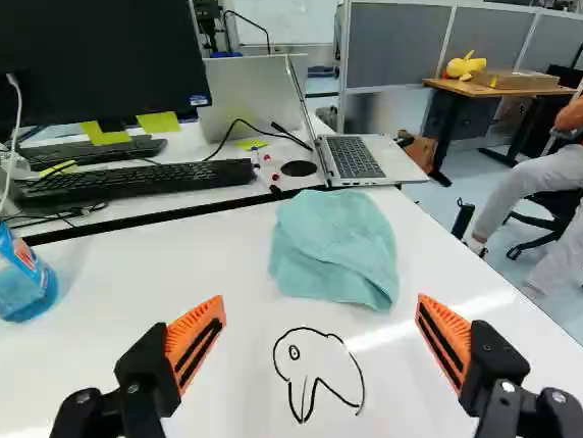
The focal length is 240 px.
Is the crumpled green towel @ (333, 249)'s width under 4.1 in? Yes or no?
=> no
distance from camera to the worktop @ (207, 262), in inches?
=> ~15 in
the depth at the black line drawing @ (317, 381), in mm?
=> ~248 mm
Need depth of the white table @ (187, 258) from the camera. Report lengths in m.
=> ~0.38 m
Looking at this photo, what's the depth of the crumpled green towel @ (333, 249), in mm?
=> ~347 mm
